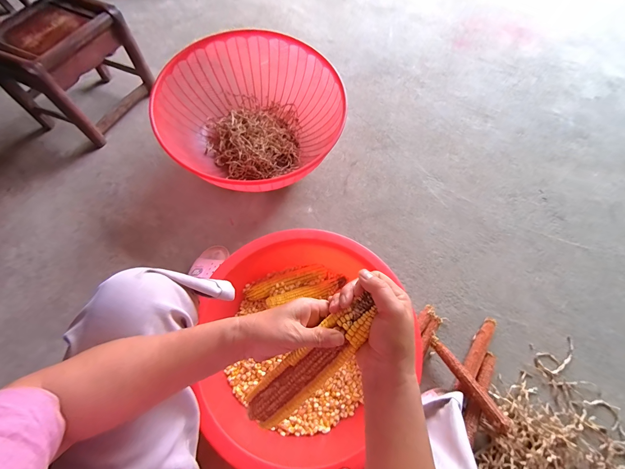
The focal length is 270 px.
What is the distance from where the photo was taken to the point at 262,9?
1.447m

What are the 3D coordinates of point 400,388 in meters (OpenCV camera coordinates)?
(0.085, 0.148, 0.263)

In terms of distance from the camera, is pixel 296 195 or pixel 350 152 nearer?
pixel 296 195

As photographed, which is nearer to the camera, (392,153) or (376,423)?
(376,423)

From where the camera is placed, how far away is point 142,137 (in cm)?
102.6

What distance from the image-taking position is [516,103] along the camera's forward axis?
119.0 centimetres

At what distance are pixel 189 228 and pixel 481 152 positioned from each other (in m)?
1.126

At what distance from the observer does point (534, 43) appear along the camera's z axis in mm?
1428

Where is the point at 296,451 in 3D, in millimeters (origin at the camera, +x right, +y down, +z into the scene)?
(-35, 474, 597)

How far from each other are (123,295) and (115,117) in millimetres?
997

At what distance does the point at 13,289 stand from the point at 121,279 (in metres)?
0.733

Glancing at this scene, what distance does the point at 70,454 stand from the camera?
0.943 ft

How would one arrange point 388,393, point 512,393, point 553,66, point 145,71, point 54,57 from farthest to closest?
1. point 553,66
2. point 145,71
3. point 54,57
4. point 512,393
5. point 388,393

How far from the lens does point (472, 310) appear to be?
0.799m

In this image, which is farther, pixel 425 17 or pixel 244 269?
pixel 425 17

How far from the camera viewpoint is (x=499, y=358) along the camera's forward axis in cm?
74.4

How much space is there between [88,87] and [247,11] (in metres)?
0.872

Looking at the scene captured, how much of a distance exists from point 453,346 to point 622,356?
1.530ft

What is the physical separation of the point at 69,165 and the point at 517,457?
155.0 centimetres

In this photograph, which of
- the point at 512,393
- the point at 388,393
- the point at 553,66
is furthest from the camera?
the point at 553,66

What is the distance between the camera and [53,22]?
844 millimetres

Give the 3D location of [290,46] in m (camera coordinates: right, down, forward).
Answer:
(-0.075, -0.654, 0.942)

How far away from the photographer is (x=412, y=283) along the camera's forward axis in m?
0.828
